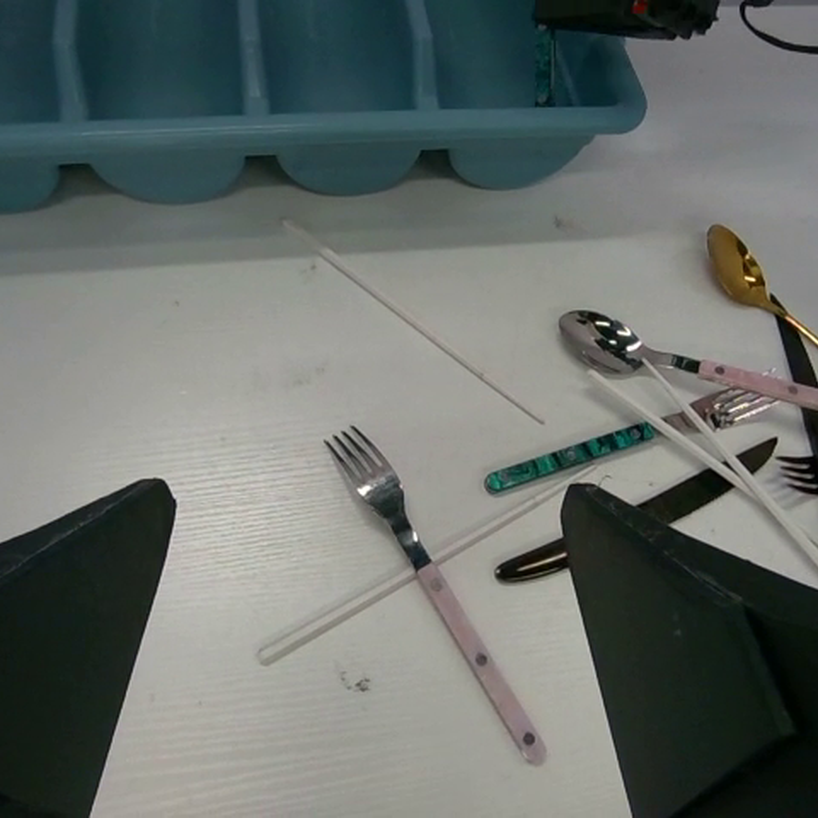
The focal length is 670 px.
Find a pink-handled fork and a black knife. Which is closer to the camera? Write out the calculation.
Pink-handled fork: pixel (442, 605), depth: about 37.2 cm
Black knife: pixel (696, 491), depth: about 41.5 cm
Depths: 37.2 < 41.5
Answer: pink-handled fork
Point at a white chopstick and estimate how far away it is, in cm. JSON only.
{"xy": [333, 619], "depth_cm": 36.4}
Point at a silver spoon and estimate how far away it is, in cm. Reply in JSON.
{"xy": [600, 339], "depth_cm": 43.7}
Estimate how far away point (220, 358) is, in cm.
42.8
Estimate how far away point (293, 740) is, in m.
0.342
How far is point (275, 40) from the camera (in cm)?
52.7
